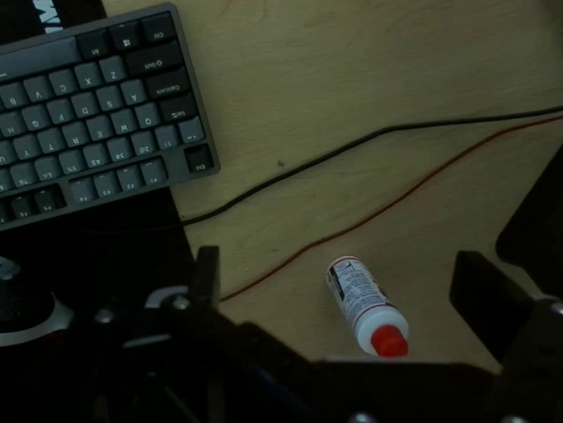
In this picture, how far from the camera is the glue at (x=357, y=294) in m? Roughly 0.359 m
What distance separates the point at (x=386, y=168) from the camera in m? Roughly 0.400 m
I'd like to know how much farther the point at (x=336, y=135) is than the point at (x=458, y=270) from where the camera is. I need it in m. Roughly 0.221 m
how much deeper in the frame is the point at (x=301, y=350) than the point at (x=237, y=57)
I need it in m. Roughly 0.106 m
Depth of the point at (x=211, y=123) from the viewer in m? Roughly 0.362 m
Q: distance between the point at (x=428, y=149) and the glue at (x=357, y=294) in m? Roughly 0.149 m
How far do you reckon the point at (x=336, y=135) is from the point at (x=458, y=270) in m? Roughly 0.238 m
